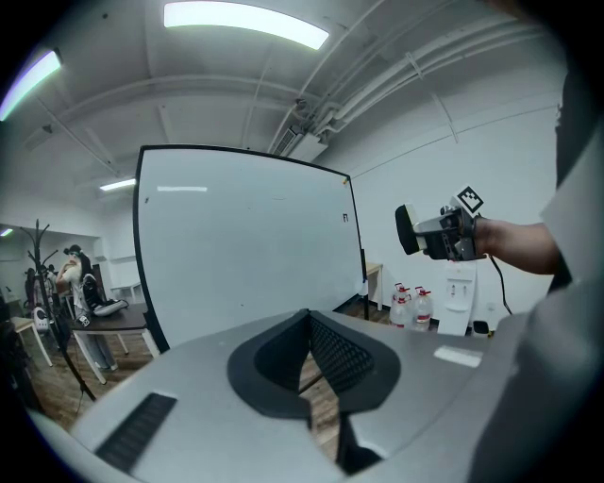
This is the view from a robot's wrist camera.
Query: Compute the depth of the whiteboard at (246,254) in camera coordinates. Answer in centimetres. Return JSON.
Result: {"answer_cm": 53.9}
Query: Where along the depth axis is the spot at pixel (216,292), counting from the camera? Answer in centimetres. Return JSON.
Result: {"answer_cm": 45.5}
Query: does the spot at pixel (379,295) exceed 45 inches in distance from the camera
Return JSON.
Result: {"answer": true}
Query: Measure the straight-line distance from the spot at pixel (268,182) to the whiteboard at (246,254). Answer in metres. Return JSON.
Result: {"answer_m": 0.337}
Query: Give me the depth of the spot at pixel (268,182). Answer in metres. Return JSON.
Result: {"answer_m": 0.617}
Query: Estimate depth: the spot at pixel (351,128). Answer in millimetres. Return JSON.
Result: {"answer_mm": 2101}
